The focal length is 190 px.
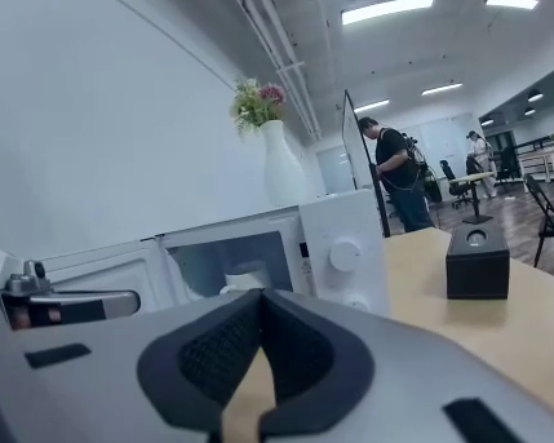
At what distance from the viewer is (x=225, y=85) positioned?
142.9cm

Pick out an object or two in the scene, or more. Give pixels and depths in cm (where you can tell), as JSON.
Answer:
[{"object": "white cup", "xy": [243, 282], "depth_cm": 39.1}, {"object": "white microwave", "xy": [342, 240], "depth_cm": 23.3}, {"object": "person", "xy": [397, 171]}, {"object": "small black box", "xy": [477, 262]}]

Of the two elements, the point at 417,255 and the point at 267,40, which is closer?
the point at 417,255

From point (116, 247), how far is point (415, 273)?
2.475 feet

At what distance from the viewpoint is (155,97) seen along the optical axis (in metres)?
0.696

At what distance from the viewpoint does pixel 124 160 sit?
1.811 feet

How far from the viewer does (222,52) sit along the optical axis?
56.76 inches

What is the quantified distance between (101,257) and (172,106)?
86.4 cm

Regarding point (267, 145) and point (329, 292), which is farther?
point (267, 145)

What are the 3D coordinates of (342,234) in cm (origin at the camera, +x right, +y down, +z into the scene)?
(8.3, 1.7, 24.3)

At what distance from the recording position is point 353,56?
3.118m

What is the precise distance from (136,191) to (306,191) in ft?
1.948

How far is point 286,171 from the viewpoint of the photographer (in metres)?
0.432

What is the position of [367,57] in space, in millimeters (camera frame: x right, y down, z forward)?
(2052, -3468, 3165)

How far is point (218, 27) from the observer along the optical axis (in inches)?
57.17

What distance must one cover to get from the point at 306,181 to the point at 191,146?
76.5cm

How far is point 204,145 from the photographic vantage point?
1044 millimetres

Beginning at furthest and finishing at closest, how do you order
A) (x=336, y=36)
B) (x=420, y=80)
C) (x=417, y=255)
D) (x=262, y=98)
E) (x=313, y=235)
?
1. (x=420, y=80)
2. (x=336, y=36)
3. (x=417, y=255)
4. (x=262, y=98)
5. (x=313, y=235)
